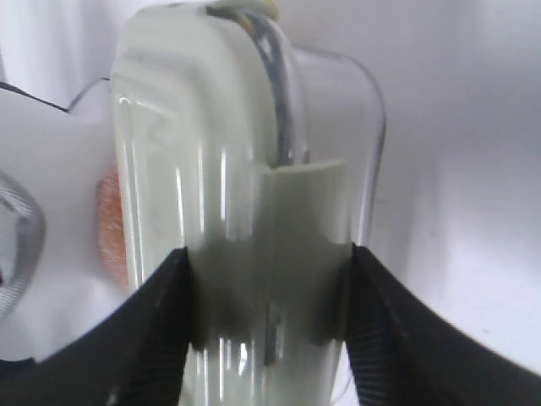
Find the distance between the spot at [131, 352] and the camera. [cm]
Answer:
7.0 centimetres
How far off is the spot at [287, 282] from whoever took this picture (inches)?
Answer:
3.7 inches
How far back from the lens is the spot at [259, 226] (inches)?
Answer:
3.5 inches
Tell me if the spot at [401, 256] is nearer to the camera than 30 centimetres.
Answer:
Yes
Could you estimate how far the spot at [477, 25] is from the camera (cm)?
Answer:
12.5 centimetres
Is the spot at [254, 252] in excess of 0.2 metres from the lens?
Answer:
No
